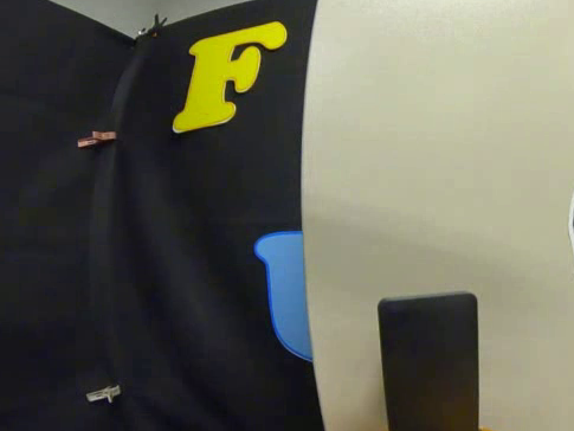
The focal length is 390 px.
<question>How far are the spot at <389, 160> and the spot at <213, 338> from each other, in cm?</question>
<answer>Looks like 73 centimetres.</answer>
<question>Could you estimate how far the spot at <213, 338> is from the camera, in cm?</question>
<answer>It's 78 centimetres away.</answer>
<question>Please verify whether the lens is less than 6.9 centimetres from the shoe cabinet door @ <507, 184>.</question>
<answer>Nope.</answer>
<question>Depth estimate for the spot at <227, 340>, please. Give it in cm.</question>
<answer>Looks like 77 centimetres.</answer>
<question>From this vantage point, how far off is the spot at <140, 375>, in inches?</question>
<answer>It's roughly 33 inches from the lens.</answer>
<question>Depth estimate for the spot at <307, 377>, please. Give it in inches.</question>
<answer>I'd estimate 28 inches.</answer>
